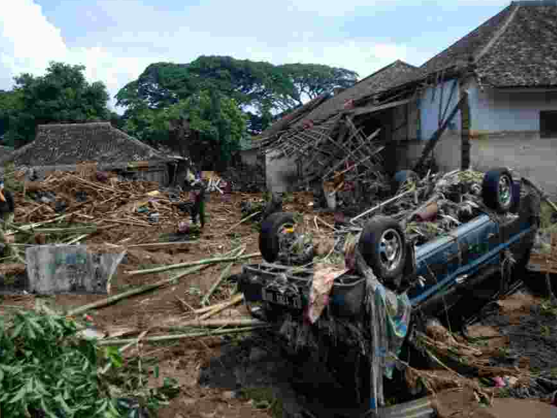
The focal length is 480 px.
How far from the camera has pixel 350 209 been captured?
1598 centimetres

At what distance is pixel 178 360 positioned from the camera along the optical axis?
5532 mm

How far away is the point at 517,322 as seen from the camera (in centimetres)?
660

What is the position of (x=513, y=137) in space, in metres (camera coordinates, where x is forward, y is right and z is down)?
(13.37, 6.37, -1.93)

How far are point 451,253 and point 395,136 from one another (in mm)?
13346

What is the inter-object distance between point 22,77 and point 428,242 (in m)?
34.9

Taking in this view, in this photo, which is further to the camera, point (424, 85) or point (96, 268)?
point (424, 85)

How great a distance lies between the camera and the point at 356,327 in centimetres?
436

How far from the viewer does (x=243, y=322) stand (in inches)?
244

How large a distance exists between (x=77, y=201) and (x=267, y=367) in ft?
40.6

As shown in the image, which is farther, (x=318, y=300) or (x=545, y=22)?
(x=545, y=22)

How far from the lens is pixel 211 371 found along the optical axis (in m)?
5.30

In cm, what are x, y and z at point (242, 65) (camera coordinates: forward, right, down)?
(4483, -339, -1332)

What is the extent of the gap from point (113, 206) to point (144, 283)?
7.77 m

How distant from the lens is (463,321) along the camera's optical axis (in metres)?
6.24

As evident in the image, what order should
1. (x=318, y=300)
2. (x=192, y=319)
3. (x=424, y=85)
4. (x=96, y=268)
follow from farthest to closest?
(x=424, y=85), (x=96, y=268), (x=192, y=319), (x=318, y=300)

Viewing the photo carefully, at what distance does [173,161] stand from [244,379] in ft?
71.8

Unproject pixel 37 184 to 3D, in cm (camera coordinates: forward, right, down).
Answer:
(1637, -830, -85)

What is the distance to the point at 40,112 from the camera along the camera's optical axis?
33.1 m

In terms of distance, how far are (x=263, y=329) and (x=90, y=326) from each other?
6.85 ft

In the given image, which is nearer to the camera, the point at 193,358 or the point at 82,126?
the point at 193,358

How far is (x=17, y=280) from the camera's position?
8.83 m

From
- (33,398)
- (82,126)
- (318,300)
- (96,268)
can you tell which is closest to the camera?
(33,398)
